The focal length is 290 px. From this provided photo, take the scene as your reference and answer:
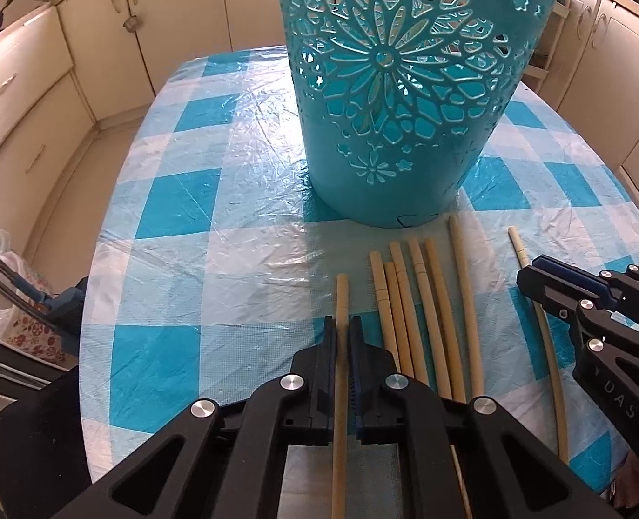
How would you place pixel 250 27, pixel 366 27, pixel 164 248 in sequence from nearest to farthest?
1. pixel 366 27
2. pixel 164 248
3. pixel 250 27

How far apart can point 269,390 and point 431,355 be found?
82 millimetres

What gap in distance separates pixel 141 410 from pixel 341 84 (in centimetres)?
16.8

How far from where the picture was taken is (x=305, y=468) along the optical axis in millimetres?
97

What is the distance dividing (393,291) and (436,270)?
2.7 centimetres

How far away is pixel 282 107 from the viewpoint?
22.3 cm

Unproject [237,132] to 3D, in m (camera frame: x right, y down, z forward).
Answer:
(-0.066, -0.100, 0.206)

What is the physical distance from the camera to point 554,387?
0.10 metres

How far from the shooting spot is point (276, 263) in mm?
149

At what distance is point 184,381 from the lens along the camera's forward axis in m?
0.12

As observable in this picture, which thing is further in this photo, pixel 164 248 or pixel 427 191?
pixel 164 248

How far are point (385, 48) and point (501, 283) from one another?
0.14 metres

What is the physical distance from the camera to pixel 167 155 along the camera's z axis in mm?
196

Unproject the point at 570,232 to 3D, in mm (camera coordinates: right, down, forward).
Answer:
(190, -19, 155)

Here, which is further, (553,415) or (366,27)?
(553,415)

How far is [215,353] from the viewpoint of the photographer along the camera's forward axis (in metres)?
0.12

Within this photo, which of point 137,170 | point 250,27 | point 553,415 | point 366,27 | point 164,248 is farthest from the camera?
point 250,27

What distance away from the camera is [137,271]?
0.15m

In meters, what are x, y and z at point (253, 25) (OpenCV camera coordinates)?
(-0.241, -0.798, 0.722)

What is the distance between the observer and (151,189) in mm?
178

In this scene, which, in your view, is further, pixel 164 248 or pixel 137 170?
pixel 137 170

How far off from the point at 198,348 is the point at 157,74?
1.19 metres

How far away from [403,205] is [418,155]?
0.04m
